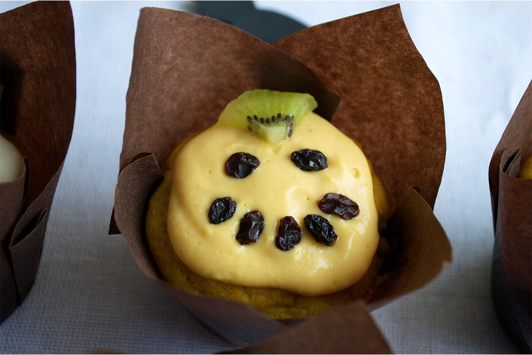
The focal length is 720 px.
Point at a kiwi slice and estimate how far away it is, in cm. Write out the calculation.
Pixel: (268, 112)
Opposite edges: (218, 119), (317, 106)
Apparent size = √((317 - 218)² + (119 - 106)²) = 100 px
Physical size ≈ 3.0 cm
Depth = focal length × physical size / apparent size = 720 × 3.0 / 100 = 21.6 cm
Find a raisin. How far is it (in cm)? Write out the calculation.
Pixel: (338, 206)
Opposite edges: (319, 200), (358, 211)
Apparent size = √((358 - 319)² + (211 - 200)²) = 41 px
Physical size ≈ 1.1 cm
Depth = focal length × physical size / apparent size = 720 × 1.1 / 41 = 19.3 cm
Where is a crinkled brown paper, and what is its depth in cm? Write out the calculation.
Pixel: (365, 114)
Opposite edges: (136, 37), (450, 255)
Apparent size = √((450 - 136)² + (255 - 37)²) = 382 px
Physical size ≈ 11.3 cm
Depth = focal length × physical size / apparent size = 720 × 11.3 / 382 = 21.3 cm
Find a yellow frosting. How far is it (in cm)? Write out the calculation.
Pixel: (273, 205)
Opposite edges: (170, 195), (377, 223)
Apparent size = √((377 - 170)² + (223 - 195)²) = 209 px
Physical size ≈ 5.7 cm
Depth = focal length × physical size / apparent size = 720 × 5.7 / 209 = 19.6 cm
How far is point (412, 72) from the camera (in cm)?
20.7
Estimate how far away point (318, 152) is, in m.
0.203
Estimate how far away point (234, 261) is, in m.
0.189
